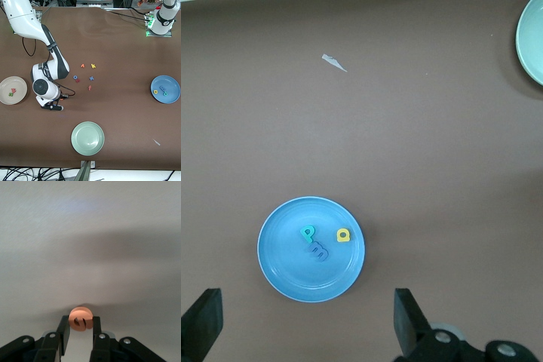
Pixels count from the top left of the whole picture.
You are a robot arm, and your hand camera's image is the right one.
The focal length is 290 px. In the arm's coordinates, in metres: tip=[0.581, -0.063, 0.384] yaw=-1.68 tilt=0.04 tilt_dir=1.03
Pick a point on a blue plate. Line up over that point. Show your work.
Blue plate: pixel (282, 265)
Spot straight below the gripper: (330, 204)
Error right in the picture ≈ -0.094 m
Error up in the picture ≈ -0.119 m
Picture right, in the arm's axes = (cos(yaw), sin(yaw)) = (cos(-1.68), sin(-1.68)) = (-0.109, -0.994)
Picture up, in the arm's axes = (-sin(yaw), cos(yaw)) = (0.994, -0.109)
Move = error right × picture right + error up × picture up = -0.094 × (-0.109, -0.994) + (-0.119) × (0.994, -0.109) = (-0.108, 0.106) m
New position = tip + move = (0.581, -0.063) + (-0.108, 0.106) = (0.473, 0.043) m
Length of the move = √((-0.108)² + 0.106²) = 0.151 m
Lined up to begin with (within 0.02 m)? 0.151 ≥ 0.02, so no
